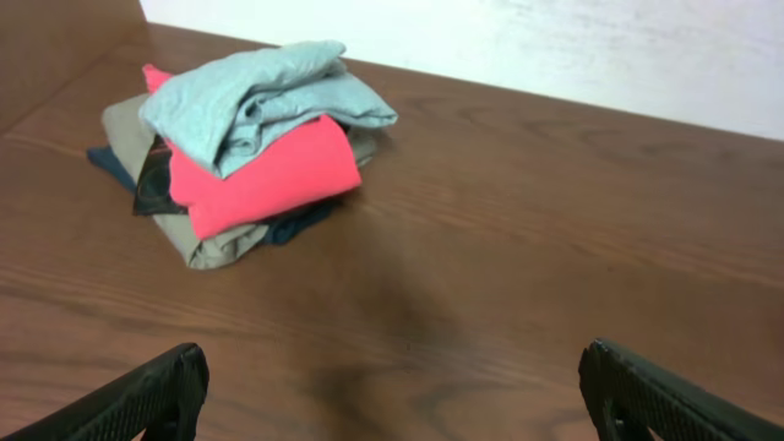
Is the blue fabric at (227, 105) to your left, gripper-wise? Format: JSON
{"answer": true}
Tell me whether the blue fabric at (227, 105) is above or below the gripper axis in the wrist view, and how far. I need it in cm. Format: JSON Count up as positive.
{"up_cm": 0.8}
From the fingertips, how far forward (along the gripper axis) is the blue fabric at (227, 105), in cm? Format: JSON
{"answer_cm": 29.2}
